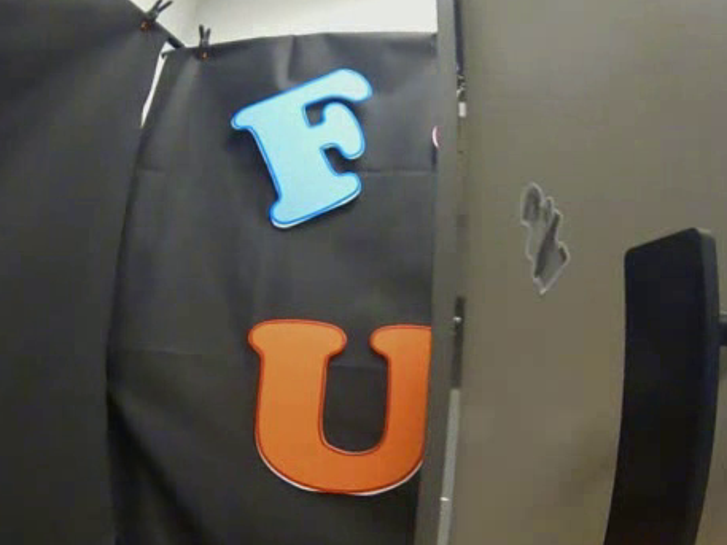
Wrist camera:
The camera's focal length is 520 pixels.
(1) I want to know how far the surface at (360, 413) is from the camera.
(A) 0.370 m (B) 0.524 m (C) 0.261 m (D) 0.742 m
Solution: D
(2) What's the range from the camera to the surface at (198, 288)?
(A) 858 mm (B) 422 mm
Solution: A
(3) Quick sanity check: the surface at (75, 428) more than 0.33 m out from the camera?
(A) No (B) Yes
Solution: B
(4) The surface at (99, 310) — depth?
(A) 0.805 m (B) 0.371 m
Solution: A
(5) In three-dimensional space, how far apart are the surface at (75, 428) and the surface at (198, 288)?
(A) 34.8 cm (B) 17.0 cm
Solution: A
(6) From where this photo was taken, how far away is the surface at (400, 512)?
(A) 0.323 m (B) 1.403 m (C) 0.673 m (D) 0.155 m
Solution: C
